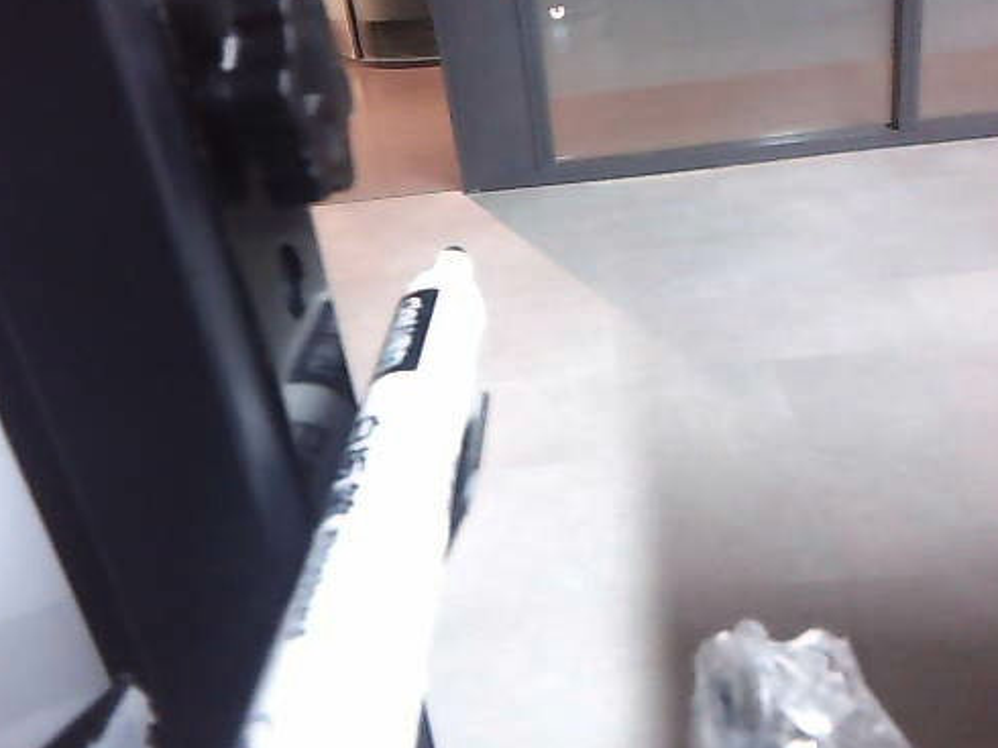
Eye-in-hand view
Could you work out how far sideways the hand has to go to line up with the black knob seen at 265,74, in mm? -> Left: 15 mm.
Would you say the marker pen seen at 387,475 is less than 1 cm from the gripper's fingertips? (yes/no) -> No.
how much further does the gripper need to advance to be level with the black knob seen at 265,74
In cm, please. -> 2.5 cm.
